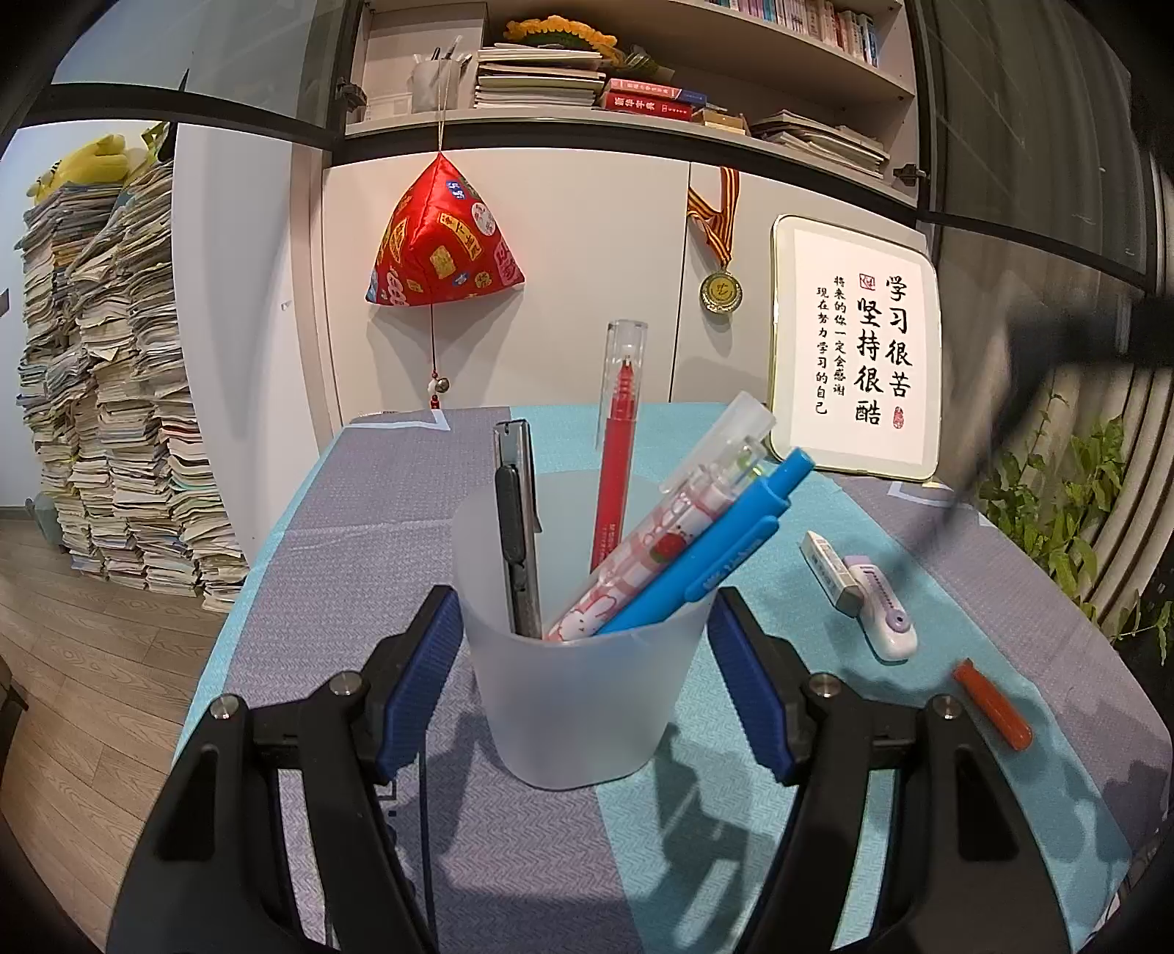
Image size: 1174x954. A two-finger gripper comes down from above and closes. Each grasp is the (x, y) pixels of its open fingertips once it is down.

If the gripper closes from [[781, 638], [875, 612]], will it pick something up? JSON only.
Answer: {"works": false, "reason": "finger_hits_object"}

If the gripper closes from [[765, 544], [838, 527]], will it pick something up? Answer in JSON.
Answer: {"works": false, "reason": "slips"}

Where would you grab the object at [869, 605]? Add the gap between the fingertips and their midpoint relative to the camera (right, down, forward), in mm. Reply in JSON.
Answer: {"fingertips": [[819, 609], [894, 583]], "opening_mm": 68, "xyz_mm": [156, 67, 219]}

